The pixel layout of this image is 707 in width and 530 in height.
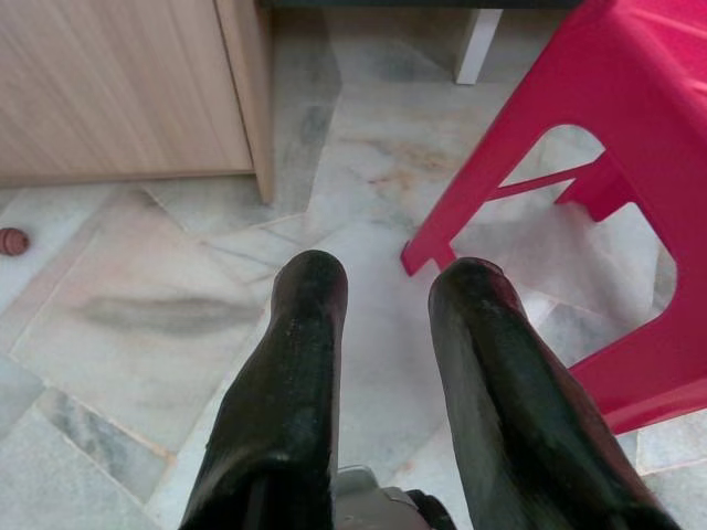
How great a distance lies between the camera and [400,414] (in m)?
0.598

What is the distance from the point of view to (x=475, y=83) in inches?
34.72

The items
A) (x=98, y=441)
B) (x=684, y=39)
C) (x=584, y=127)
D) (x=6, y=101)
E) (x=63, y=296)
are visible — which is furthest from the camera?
(x=63, y=296)

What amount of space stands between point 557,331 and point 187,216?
1.933 feet

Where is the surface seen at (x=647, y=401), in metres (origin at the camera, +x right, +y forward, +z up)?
(0.211, 0.326, -0.098)

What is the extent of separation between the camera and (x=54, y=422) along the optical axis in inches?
22.24

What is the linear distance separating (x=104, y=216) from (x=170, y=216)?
99 millimetres

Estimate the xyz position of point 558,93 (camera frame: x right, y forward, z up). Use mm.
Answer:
(150, 335, 130)

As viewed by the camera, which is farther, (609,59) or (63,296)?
(63,296)

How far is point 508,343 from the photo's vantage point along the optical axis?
0.069 metres

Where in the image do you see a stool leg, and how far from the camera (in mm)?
[497, 166], 429 mm

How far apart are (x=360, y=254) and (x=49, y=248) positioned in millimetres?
463

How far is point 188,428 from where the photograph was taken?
22.61 inches

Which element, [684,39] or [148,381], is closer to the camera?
[684,39]

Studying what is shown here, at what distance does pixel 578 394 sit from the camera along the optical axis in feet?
0.207

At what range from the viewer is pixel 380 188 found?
75.6cm

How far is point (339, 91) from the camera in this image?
0.844 metres

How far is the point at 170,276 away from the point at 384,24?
2.201 feet
